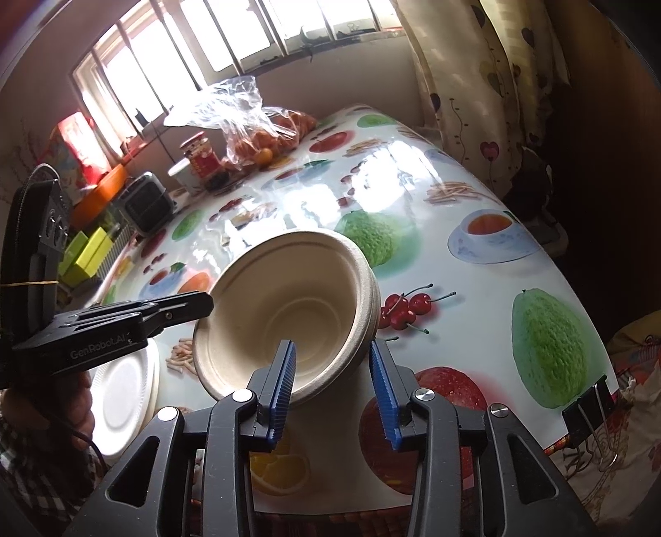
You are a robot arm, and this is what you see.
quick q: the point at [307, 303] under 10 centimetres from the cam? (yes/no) no
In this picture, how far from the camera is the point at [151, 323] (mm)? ~115 millimetres
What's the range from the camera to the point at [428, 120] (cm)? ~61.9 centimetres
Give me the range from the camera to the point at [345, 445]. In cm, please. ~14.0 centimetres
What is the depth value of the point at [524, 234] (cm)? ~18.4 centimetres
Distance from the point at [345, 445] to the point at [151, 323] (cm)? ~13.9 centimetres
